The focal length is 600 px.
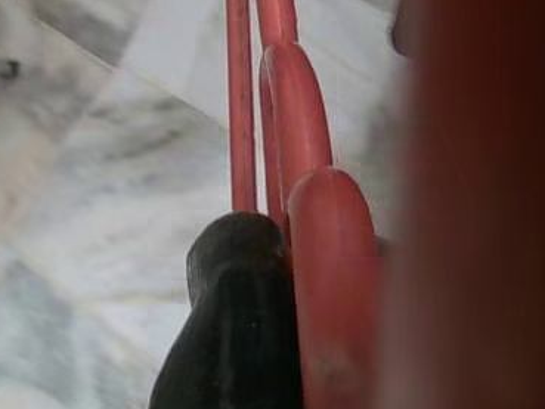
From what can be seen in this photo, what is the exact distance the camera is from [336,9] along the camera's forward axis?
93.2 cm

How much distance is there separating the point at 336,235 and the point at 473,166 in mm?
37

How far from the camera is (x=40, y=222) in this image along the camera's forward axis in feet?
2.614

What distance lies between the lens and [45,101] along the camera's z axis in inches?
34.54

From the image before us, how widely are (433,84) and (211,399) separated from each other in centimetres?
7.7

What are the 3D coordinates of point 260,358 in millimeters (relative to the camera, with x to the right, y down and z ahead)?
(-1, 17, 67)

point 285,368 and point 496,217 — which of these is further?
point 496,217

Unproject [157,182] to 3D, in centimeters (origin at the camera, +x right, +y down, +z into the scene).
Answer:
(-15.8, -3.0, 81.6)

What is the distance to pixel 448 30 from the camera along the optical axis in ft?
0.382

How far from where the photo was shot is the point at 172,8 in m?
0.945

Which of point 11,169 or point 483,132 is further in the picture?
point 11,169

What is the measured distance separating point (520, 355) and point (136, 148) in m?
0.796

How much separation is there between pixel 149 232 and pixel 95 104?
227 millimetres

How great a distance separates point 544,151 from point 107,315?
70.4 cm

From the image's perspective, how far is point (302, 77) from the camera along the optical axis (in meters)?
0.118

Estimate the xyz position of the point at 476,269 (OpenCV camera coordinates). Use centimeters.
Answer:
(3.0, 1.0, 9.1)

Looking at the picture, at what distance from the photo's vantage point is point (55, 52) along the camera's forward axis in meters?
0.915

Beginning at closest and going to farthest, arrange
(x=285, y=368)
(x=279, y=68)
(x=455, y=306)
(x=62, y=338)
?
1. (x=285, y=368)
2. (x=455, y=306)
3. (x=279, y=68)
4. (x=62, y=338)

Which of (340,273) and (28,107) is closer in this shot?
(340,273)

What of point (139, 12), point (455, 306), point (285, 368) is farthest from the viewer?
point (139, 12)

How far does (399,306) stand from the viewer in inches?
3.28

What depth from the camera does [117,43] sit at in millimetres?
920
